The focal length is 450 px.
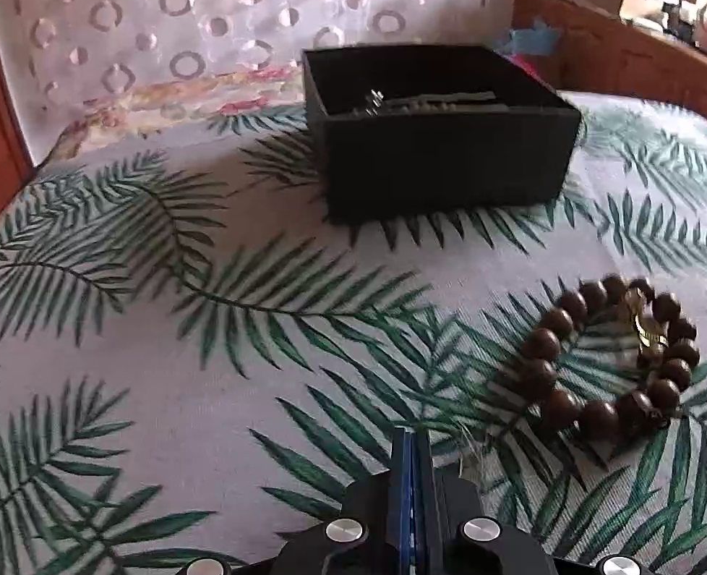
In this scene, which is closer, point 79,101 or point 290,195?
point 290,195

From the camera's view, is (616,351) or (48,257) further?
(48,257)

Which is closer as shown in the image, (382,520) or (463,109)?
(382,520)

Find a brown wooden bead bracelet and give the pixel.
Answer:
(611,360)

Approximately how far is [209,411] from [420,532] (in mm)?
93

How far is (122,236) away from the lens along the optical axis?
0.23 m

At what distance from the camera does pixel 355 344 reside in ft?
0.54

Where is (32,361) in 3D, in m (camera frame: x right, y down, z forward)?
(-0.152, 0.029, 0.166)

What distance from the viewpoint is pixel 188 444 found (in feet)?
0.45

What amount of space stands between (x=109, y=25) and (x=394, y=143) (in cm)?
206.2

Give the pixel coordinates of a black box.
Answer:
[441,136]

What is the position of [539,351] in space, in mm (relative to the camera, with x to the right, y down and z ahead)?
(66, 22, 148)

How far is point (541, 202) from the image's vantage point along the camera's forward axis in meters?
0.22

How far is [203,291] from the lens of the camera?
18.9 cm

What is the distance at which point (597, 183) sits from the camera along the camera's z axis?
245 millimetres

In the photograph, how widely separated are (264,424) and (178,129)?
10.81 inches

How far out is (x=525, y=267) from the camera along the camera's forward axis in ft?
0.63

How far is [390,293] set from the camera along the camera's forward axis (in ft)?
0.60

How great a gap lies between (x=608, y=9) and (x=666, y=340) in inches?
72.29
